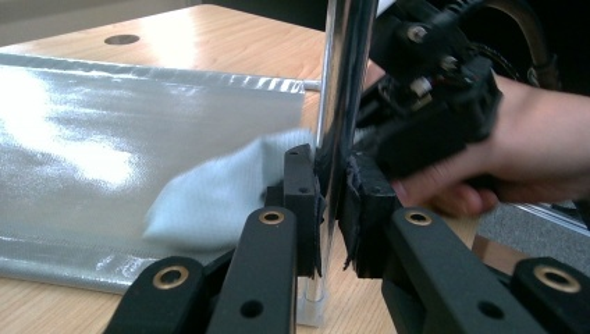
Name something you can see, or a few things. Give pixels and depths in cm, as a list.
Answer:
- pale blue waffle-weave cloth (214, 202): 17.6 cm

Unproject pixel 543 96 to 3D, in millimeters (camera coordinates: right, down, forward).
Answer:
(134, -38, 161)

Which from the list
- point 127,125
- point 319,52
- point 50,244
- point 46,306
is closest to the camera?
point 46,306

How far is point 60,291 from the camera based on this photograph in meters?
0.16

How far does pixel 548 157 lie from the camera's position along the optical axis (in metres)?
0.15

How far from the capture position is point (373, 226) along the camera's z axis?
79mm

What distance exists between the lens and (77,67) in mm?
373

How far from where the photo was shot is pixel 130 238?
187 mm

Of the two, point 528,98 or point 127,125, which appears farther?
point 127,125

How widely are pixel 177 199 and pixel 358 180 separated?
12.7 cm

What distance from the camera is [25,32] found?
4.146ft

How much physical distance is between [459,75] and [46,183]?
275mm

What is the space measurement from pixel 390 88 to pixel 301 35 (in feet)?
1.28

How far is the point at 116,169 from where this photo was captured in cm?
23.5

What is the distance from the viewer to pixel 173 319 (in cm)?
4.8

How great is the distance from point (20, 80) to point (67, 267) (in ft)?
0.96

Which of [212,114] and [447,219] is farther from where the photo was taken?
[212,114]

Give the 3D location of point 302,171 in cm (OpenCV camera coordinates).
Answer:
(0.2, 0.1, 9.1)
